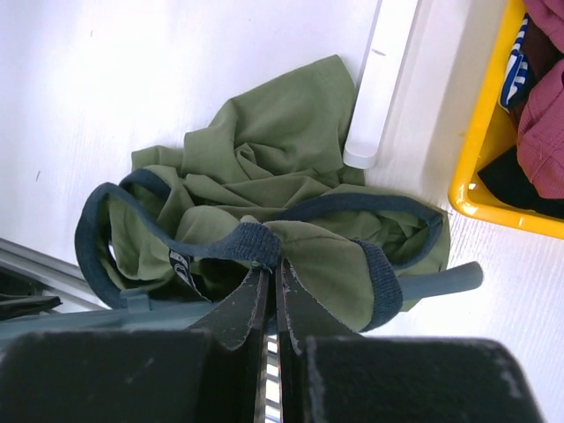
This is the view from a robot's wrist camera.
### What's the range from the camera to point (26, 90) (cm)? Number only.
41.7

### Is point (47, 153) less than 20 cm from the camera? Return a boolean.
false

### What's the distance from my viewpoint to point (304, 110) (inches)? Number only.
12.4

